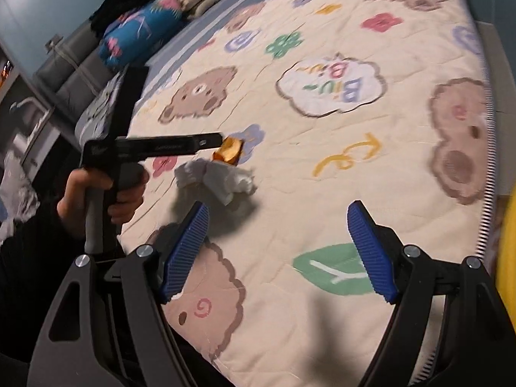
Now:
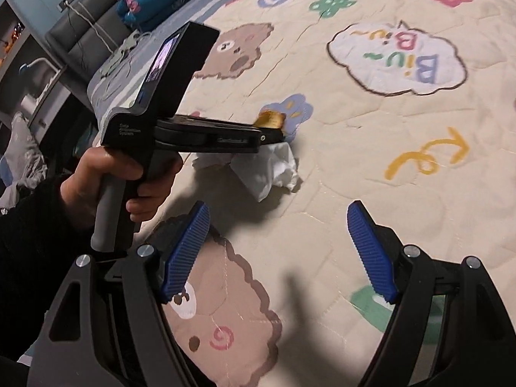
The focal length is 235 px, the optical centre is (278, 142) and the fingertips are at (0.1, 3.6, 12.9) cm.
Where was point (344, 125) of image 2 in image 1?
[287, 143]
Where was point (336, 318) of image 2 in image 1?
[284, 280]
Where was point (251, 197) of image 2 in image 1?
[219, 202]
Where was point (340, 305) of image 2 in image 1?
[286, 269]
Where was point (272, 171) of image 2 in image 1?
[234, 182]
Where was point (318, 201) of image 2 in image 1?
[267, 198]
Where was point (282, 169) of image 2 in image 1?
[240, 180]
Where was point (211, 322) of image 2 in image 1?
[195, 297]
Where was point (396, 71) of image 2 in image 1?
[327, 97]
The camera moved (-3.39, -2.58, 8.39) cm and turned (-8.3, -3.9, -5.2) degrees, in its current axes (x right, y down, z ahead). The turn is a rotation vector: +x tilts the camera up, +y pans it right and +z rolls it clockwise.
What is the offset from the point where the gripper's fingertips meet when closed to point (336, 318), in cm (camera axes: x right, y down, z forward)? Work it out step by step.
Same point in image 1: (284, 280)
Lens distortion: too large to triangulate
Depth: about 13.3 cm
Right of the camera: about 4.3 cm
Down from the camera: about 13.0 cm
Offset = (right, down, depth) - fingertips = (4.3, 13.0, 13.3) - (0.1, 3.6, 12.9) = (4.2, 9.4, 0.4) cm
Between the fingers? no
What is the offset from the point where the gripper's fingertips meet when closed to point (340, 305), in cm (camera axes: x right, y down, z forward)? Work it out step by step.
Same point in image 1: (286, 269)
Lens distortion: too large to triangulate
Depth: about 13.9 cm
Right of the camera: about 4.7 cm
Down from the camera: about 12.1 cm
Offset = (right, down, depth) - fingertips = (4.7, 12.1, 13.9) - (0.1, 3.6, 12.9) = (4.6, 8.5, 1.0) cm
Between the fingers? no
